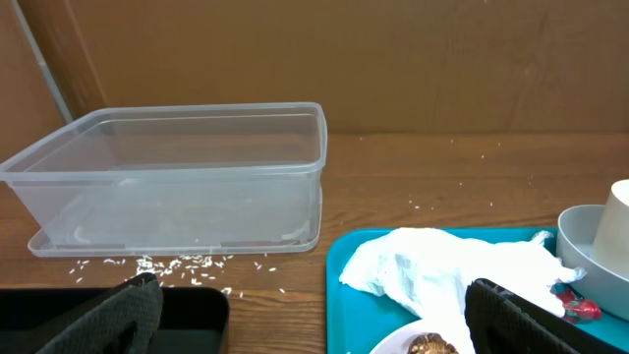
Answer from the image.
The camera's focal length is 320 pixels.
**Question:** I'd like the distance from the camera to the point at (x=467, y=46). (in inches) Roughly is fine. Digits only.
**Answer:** 21

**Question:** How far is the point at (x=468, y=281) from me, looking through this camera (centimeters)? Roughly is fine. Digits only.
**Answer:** 24

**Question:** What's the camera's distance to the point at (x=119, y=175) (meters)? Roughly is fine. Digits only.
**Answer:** 0.29

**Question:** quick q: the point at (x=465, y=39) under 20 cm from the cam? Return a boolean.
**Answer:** False

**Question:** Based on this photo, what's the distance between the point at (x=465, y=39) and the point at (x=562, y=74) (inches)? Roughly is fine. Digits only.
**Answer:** 7

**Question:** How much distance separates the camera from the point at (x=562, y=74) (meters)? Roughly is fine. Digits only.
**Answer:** 0.54

